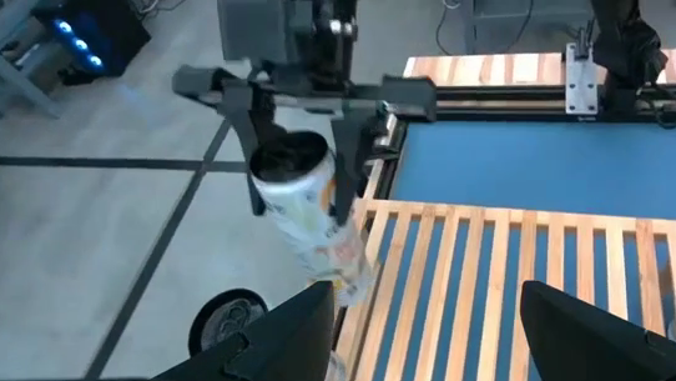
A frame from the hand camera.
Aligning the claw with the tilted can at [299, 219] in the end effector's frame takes 2.9in to the left and 1.3in down.
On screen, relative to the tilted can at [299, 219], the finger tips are lower.
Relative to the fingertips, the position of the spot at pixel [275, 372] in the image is lower.
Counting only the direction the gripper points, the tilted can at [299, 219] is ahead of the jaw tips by 6.5in.
